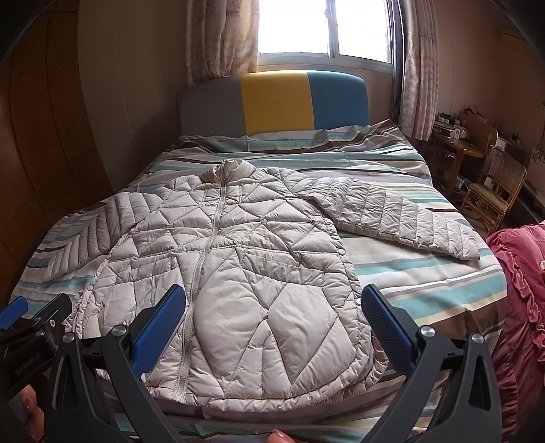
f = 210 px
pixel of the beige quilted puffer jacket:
238,266
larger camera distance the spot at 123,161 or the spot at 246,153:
The spot at 123,161.
